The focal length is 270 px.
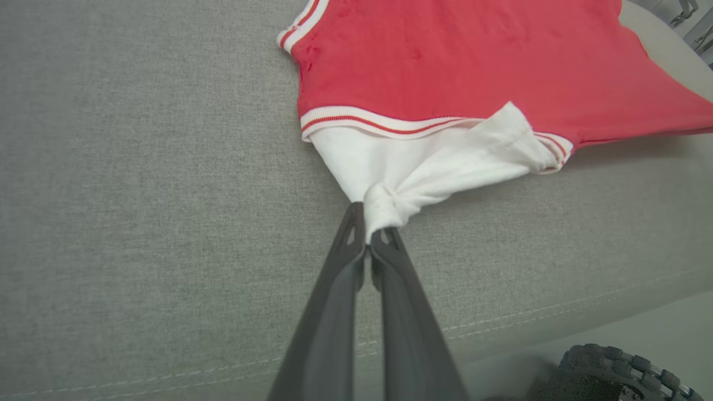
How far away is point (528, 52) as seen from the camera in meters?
0.26

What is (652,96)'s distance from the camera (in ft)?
0.93

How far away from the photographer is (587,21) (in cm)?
32.5

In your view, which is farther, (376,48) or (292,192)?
(376,48)

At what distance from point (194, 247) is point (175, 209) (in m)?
0.02

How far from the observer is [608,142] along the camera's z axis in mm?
241

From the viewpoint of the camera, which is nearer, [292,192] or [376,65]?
[292,192]

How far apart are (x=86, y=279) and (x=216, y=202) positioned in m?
0.07

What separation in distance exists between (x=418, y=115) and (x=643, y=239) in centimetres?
21.6

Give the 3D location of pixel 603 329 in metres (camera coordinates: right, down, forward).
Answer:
(0.172, 0.097, 0.180)

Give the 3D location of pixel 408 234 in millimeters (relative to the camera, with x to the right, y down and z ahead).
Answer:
(32, 28, 169)

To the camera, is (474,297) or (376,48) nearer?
(474,297)

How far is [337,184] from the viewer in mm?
169

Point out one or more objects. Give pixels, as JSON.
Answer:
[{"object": "black wheel", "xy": [613, 372]}]

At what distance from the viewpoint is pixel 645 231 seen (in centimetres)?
21.7

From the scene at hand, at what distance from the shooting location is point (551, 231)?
0.636ft

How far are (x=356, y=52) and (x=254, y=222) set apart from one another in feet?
0.48

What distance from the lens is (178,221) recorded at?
14.3cm
